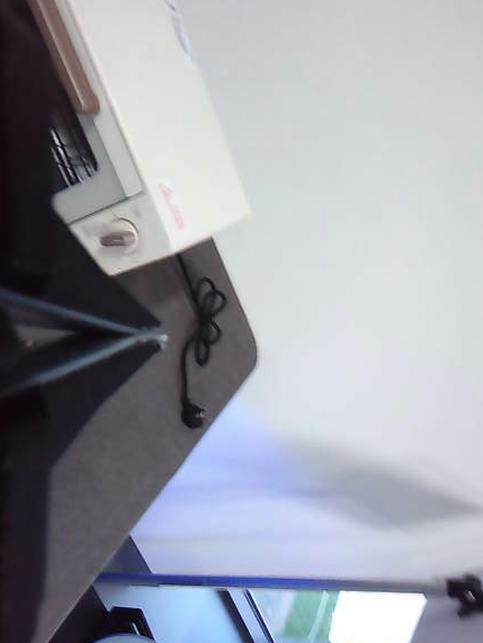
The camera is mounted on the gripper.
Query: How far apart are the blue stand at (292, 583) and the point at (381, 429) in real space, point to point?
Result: Straight line: 33.2 cm.
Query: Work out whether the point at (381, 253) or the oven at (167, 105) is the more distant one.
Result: The point at (381, 253) is deeper.
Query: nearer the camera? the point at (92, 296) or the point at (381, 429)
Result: The point at (92, 296), I think.
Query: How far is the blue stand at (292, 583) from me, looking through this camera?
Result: It's 91.2 cm away.
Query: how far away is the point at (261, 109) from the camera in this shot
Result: 83.9 cm.
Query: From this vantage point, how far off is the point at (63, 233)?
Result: About 8.4 cm.
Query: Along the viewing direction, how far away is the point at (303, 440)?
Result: Depth: 108.3 cm.
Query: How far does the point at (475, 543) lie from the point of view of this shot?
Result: That's 100.8 cm.
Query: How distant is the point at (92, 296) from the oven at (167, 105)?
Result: Looks like 51.5 cm.
